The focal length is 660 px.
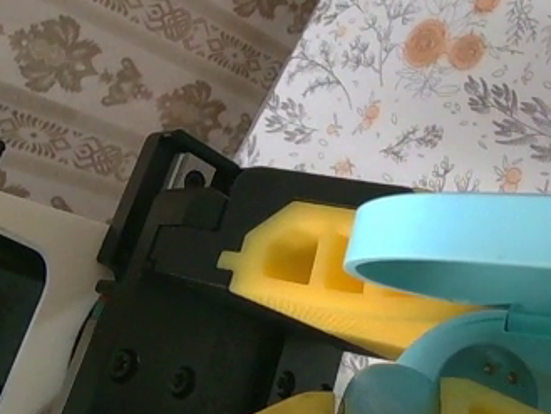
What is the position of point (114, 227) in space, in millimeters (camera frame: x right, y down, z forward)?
(-35, 4, 152)

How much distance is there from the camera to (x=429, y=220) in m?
0.072

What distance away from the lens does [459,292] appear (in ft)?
0.324

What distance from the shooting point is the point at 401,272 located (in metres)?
0.091

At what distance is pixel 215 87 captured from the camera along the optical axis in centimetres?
66.1

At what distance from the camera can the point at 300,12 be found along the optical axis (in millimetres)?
669

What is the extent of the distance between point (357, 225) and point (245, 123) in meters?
0.618

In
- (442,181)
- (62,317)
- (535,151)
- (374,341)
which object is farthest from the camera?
(442,181)

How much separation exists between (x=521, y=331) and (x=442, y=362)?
0.043ft

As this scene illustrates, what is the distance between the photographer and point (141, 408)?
0.140 m

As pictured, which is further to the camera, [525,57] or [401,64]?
[401,64]

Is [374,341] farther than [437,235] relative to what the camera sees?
Yes

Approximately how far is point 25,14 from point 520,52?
38.9cm

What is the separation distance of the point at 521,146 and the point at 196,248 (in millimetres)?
315

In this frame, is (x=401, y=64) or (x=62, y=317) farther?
(x=401, y=64)

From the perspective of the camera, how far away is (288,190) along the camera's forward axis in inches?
5.03

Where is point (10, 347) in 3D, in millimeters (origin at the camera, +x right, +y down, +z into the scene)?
(-49, 26, 132)

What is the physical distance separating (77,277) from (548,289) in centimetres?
9.8

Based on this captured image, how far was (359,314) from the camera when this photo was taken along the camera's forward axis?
0.116 meters

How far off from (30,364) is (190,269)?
0.125ft

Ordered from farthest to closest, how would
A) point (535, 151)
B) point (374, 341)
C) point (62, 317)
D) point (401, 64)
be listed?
1. point (401, 64)
2. point (535, 151)
3. point (62, 317)
4. point (374, 341)

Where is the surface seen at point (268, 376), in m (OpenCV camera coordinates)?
(-0.001, 0.040, 0.161)

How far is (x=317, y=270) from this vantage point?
0.397 feet
